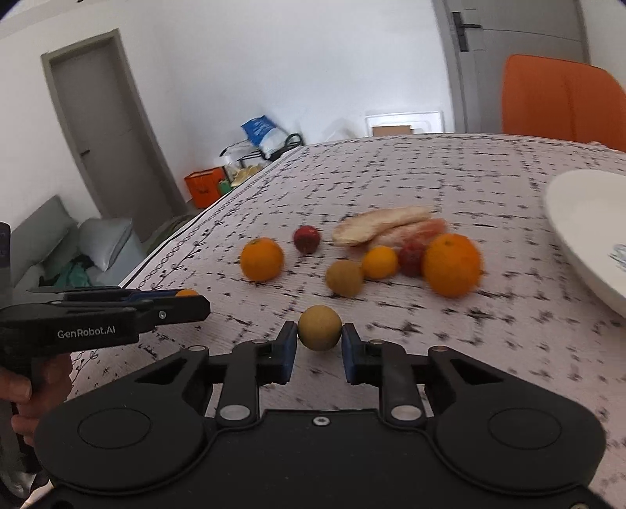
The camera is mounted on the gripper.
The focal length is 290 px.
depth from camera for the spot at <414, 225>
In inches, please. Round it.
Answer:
around 9 inches
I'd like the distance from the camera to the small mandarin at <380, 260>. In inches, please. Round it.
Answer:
around 8 inches
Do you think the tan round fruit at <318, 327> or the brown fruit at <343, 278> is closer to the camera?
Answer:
the tan round fruit
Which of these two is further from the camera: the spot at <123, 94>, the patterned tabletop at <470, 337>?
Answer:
the spot at <123, 94>
